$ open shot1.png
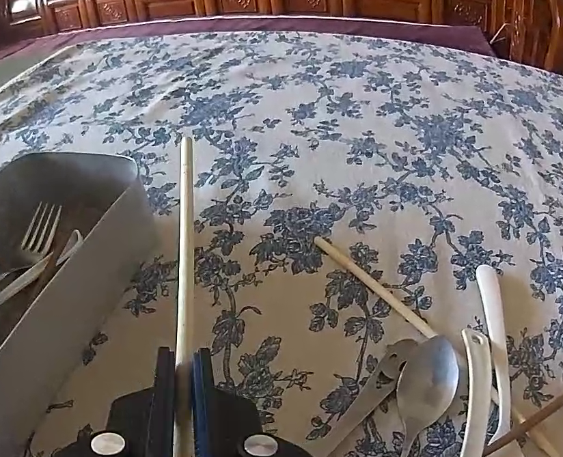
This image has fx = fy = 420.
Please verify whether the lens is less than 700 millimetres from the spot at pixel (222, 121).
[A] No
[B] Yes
[B]
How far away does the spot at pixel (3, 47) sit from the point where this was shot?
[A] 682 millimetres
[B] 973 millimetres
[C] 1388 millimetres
[C]
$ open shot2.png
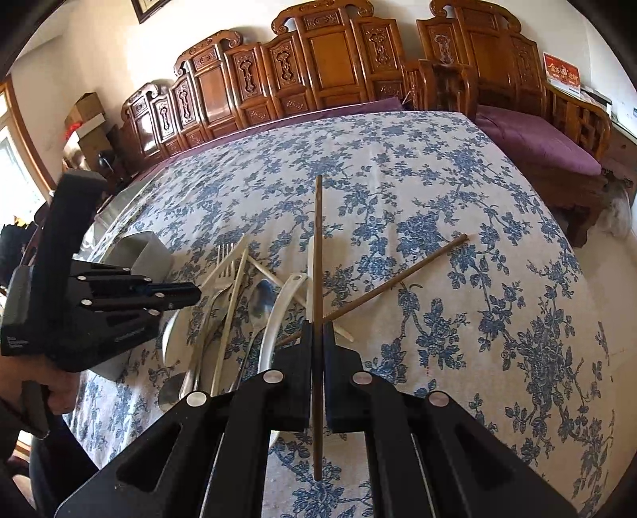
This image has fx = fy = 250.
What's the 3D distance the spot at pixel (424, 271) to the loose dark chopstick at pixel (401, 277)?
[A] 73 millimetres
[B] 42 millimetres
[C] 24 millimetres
[C]
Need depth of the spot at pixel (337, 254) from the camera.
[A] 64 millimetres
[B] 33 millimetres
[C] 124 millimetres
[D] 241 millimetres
[D]
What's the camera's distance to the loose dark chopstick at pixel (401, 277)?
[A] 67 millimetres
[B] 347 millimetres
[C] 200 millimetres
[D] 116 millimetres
[C]
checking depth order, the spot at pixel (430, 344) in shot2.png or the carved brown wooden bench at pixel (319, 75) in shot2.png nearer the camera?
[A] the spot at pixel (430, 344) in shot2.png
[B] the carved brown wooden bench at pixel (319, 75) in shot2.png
[A]
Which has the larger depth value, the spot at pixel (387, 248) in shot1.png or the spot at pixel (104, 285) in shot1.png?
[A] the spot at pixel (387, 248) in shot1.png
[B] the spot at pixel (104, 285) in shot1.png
[A]
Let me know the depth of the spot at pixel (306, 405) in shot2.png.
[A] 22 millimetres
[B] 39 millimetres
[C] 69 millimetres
[C]
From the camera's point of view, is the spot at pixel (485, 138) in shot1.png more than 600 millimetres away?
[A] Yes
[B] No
[B]
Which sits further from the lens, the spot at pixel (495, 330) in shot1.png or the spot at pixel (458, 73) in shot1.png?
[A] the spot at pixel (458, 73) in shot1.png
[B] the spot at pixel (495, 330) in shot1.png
[A]
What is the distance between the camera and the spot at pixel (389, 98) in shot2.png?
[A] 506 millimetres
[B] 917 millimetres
[B]
